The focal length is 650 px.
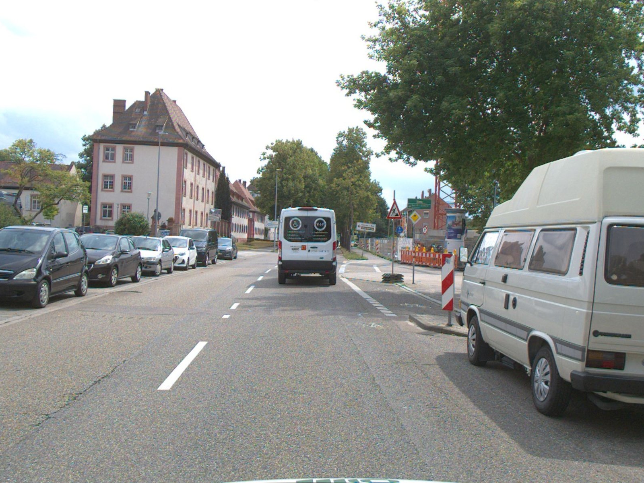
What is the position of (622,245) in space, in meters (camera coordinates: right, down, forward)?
(2.39, 0.03, 5.21)

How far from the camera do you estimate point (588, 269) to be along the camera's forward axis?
18.7 feet

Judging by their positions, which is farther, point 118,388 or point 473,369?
point 473,369

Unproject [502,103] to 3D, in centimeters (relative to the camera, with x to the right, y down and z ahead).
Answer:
(510, -373, 1843)

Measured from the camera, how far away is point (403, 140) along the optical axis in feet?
63.5

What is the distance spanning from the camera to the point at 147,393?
6401 mm

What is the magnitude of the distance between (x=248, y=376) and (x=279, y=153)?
234ft

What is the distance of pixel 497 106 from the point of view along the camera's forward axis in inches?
751

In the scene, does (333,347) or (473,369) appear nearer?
(473,369)

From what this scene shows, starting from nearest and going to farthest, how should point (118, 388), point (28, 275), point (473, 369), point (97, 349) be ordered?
1. point (118, 388)
2. point (473, 369)
3. point (97, 349)
4. point (28, 275)

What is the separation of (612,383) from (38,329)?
338 inches

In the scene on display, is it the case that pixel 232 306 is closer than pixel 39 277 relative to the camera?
No

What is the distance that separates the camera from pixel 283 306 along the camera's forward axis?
1491 cm

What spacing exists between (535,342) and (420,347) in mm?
3140

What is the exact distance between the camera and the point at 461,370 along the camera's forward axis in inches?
315

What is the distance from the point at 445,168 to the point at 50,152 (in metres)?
19.1

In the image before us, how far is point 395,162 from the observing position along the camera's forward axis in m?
21.7

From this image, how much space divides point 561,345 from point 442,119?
1395 centimetres

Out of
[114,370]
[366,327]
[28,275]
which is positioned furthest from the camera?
[28,275]

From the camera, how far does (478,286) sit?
8778mm

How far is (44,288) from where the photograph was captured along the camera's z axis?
43.2 ft

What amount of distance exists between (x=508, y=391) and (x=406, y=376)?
113cm

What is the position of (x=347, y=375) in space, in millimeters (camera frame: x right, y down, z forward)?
(295, 1474, 7523)
